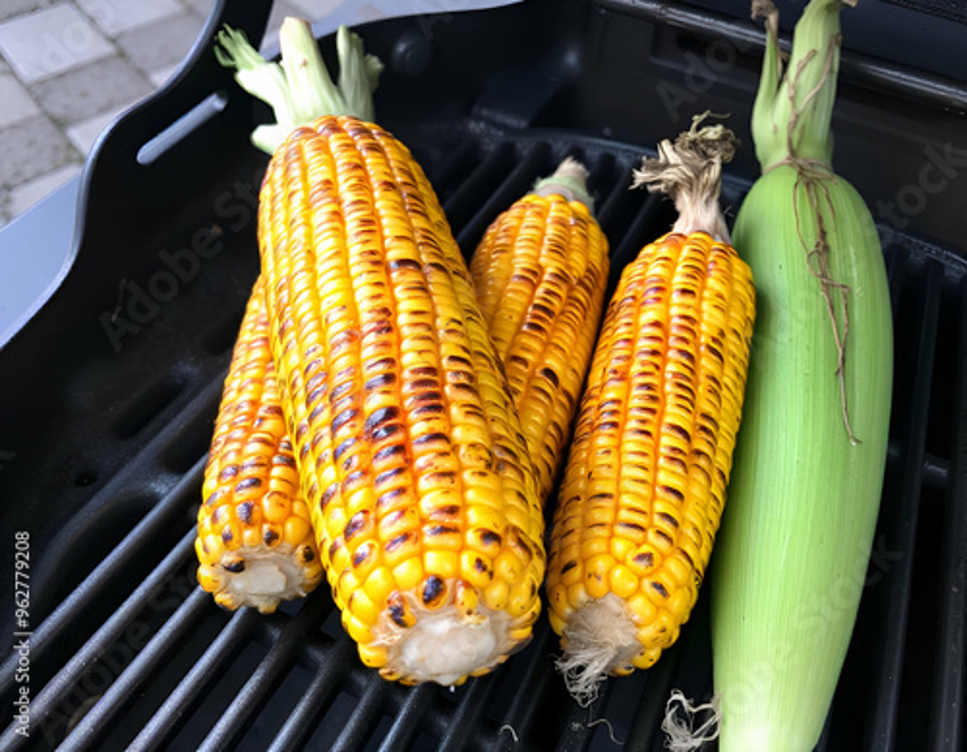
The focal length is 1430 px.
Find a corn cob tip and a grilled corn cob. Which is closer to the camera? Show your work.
Corn cob tip: at (302, 78), depth ≈ 52.3 cm
Grilled corn cob: at (393, 403), depth ≈ 40.8 cm
Compare the depths: 40.8 < 52.3
Answer: grilled corn cob
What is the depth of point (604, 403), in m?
0.454
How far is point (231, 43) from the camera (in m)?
0.544
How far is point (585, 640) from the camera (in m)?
0.426
